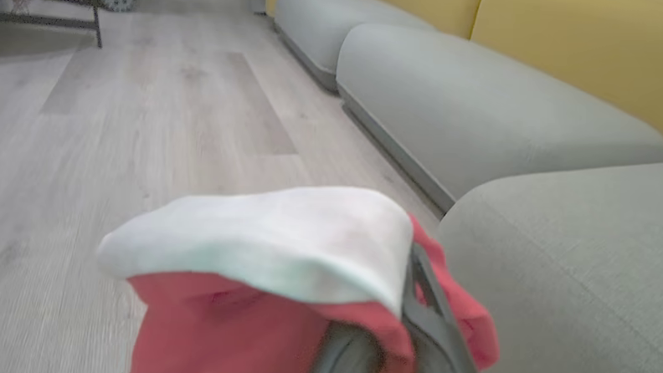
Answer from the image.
| the surface at (506, 164) depth from viewpoint | 2.7 ft |
| farther target (the surface at (11, 324), the surface at (407, 196)) | the surface at (407, 196) |
| camera-to-surface at (95, 132) distance | 4.3 ft |
| farther from camera (the surface at (25, 10) vs the surface at (564, 44)) | the surface at (25, 10) |
| the surface at (155, 17) depth estimate | 8.8 ft |
| true distance the surface at (25, 10) to the surface at (506, 164) | 8.9 ft |
